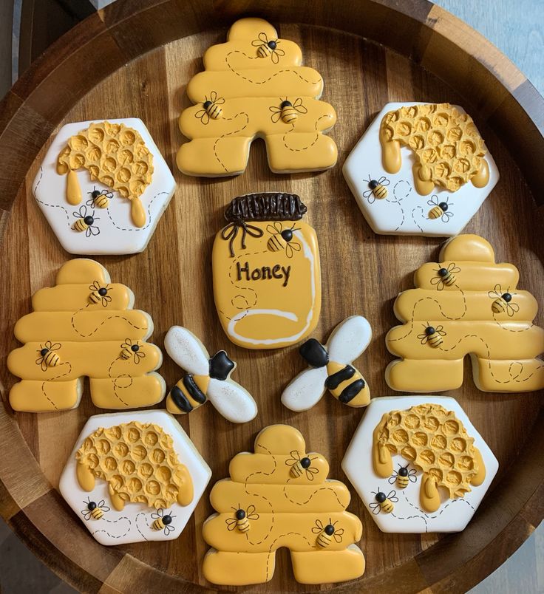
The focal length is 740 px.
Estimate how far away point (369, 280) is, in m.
0.445
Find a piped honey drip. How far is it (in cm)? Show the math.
Position in the image: (429, 451)
Edges: (381, 420), (480, 484)
Size in pixels = sqrt((480 - 381)^2 + (484 - 420)^2) = 118 px
Physical size ≈ 6.9 cm
Distance = focal length * physical size / size in pixels = 740 * 6.9 / 118 = 43.3 cm
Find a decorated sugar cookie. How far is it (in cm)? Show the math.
Position in the image: (281, 516)
Edges: (214, 485), (364, 558)
Size in pixels = sqrt((364 - 214)^2 + (558 - 485)^2) = 167 px
Physical size ≈ 9.7 cm
Distance = focal length * physical size / size in pixels = 740 * 9.7 / 167 = 43.0 cm
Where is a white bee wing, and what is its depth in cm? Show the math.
Position in the image: (349, 339)
Edges: (332, 360), (366, 318)
Size in pixels = sqrt((366 - 332)^2 + (360 - 318)^2) = 54 px
Physical size ≈ 3.2 cm
Distance = focal length * physical size / size in pixels = 740 * 3.2 / 54 = 43.9 cm
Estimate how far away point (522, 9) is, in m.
0.508
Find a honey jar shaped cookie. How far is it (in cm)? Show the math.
Position in the image: (267, 272)
Edges: (265, 193), (268, 347)
Size in pixels = sqrt((268 - 265)^2 + (347 - 193)^2) = 154 px
Physical size ≈ 9.0 cm
Distance = focal length * physical size / size in pixels = 740 * 9.0 / 154 = 43.2 cm
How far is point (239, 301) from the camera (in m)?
0.433
